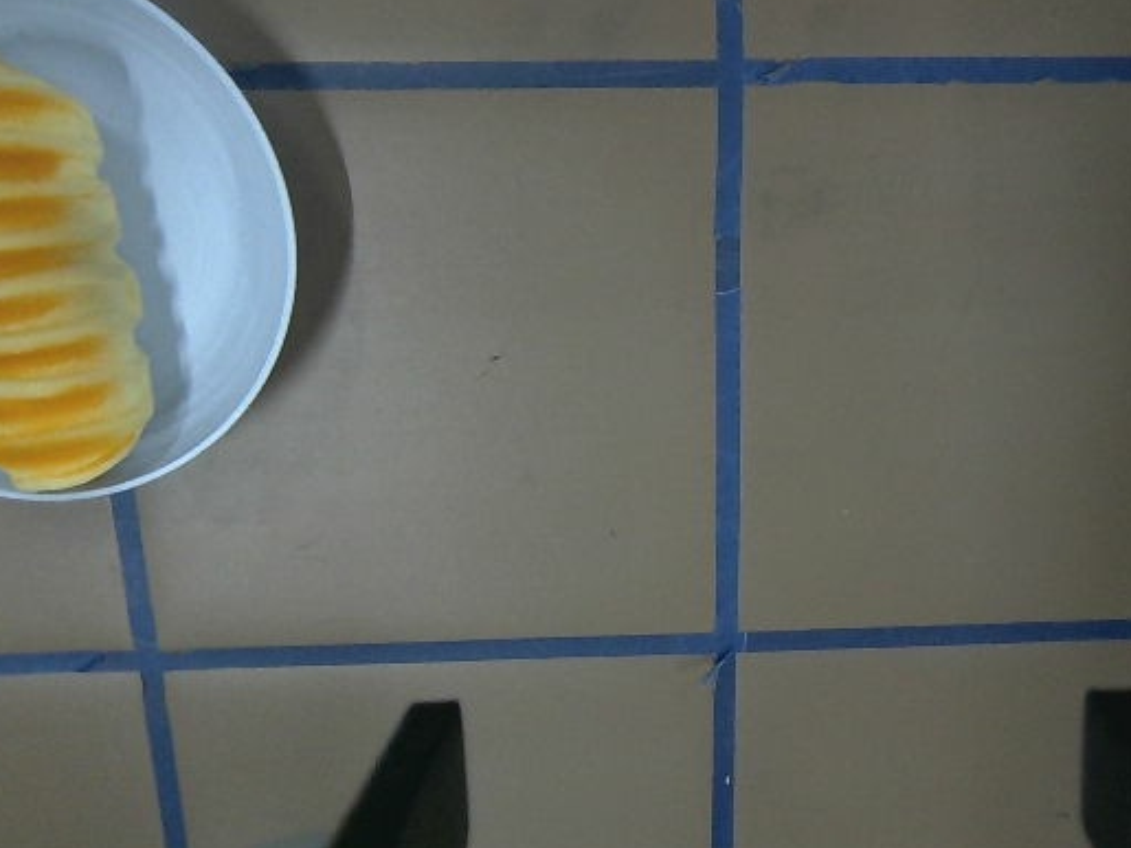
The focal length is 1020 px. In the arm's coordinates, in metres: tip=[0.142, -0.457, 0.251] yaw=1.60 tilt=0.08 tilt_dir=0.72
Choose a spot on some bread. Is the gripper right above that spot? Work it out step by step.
Bread: pixel (69, 407)
Spot straight below the gripper: (689, 385)
Offset right in the image ≈ -0.222 m
Offset up in the image ≈ 0.007 m (measured in the arm's xy plane; from this camera angle, the point appears below the landing spot)
Image right, in the arm's axes = (cos(yaw), sin(yaw)) = (cos(1.60), sin(1.60)) = (-0.029, 1.000)
Image up, in the arm's axes = (-sin(yaw), cos(yaw)) = (-1.000, -0.029)
Move = offset right × image right + offset up × image up = -0.222 × (-0.029, 1.000) + 0.007 × (-1.000, -0.029) = (-0.001, -0.222) m
Target = tip + move = (0.142, -0.457) + (-0.001, -0.222) = (0.141, -0.679) m
Length of the move = √((-0.001)² + (-0.222)²) = 0.222 m
Lined up (within 0.02 m)? 0.222 ≥ 0.02, so no
